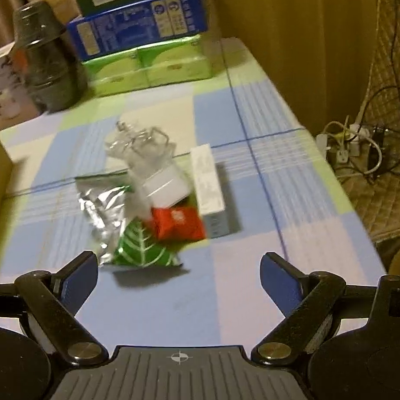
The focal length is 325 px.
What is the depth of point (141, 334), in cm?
28.6
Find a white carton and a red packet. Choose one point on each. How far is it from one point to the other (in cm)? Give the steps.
White carton: pixel (208, 183), depth ≈ 36.5 cm
Red packet: pixel (178, 222), depth ≈ 35.3 cm
Difference across the image ≈ 5.5 cm
Depth difference = 36.5 - 35.3 = 1.2 cm
Straight-line distance = √(difference across the image² + depth difference²) = √(5.5² + 1.2²) = 5.6 cm
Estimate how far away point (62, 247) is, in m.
0.40
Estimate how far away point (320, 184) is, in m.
0.37
